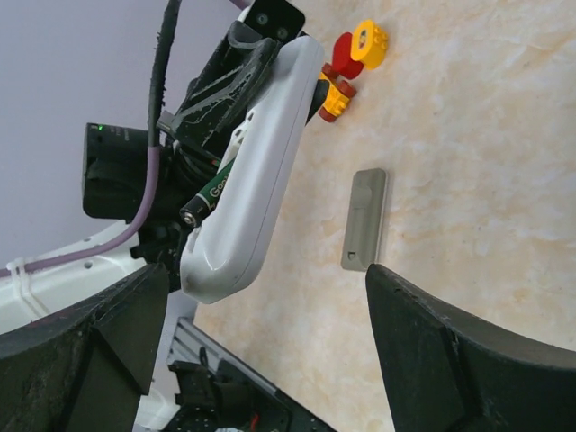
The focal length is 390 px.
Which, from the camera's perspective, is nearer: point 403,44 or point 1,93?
point 403,44

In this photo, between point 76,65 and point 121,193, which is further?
point 76,65

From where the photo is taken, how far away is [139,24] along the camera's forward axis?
73.5 centimetres

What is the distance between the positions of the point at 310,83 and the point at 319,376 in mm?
429

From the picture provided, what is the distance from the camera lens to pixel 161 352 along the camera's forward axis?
0.832m

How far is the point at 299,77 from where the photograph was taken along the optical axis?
17.1cm

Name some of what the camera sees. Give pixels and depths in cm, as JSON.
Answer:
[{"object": "white remote", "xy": [253, 171], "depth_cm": 15.0}]

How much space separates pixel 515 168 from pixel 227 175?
332 mm

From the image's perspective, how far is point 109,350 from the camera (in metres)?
0.094

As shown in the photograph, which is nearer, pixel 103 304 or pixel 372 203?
pixel 103 304

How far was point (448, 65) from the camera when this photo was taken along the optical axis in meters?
0.473

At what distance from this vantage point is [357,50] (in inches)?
22.07

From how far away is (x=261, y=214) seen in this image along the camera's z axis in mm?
147

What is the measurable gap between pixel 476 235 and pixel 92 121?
2.150ft

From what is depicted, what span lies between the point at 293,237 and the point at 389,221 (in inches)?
7.02

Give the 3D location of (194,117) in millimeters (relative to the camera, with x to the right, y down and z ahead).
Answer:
(-50, -52, 205)

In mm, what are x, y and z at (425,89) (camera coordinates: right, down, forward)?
(171, -158, 492)

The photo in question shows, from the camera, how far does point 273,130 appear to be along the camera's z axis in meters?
0.159
